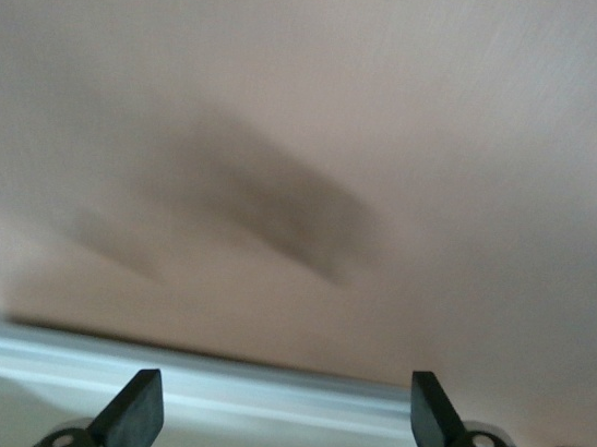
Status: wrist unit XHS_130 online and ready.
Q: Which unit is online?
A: The unit online is XHS_130.
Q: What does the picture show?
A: Two dark gripper fingers are at the bottom edge, in front of a plain greyish-brown surface with blurry shadows and a pale, straight-edged strip below it.
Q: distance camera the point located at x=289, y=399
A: 236 mm
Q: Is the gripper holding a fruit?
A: No, it's holding nothing.
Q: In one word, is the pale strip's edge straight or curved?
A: Straight
